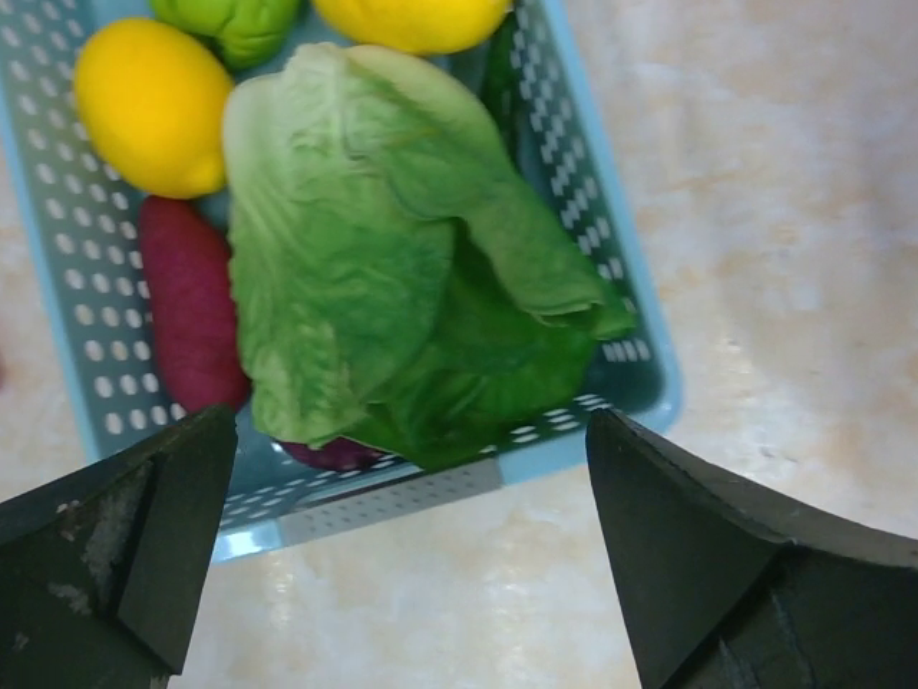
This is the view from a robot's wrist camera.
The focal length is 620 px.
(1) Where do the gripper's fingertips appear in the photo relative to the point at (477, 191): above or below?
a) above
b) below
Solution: b
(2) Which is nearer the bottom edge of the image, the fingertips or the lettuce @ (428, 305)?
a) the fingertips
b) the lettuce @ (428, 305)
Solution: a
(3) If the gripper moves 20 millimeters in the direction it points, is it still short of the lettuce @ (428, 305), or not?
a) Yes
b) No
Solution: a
